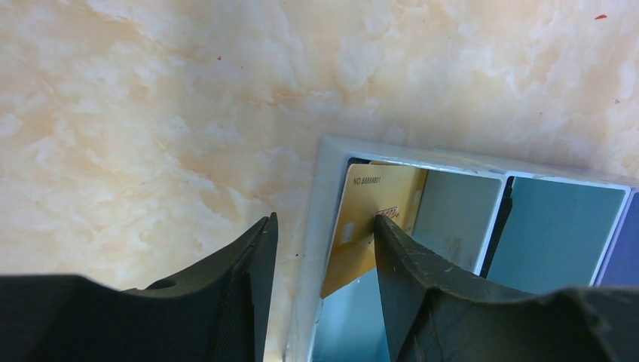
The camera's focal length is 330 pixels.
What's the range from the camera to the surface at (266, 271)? 119 millimeters, roughly.
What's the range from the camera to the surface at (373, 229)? 147 millimeters, roughly.
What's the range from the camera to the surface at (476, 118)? 213 millimeters, roughly.
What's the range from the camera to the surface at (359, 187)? 130 millimeters, roughly.
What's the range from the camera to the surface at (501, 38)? 202 millimeters, roughly.
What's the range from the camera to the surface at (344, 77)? 189 millimeters, roughly.
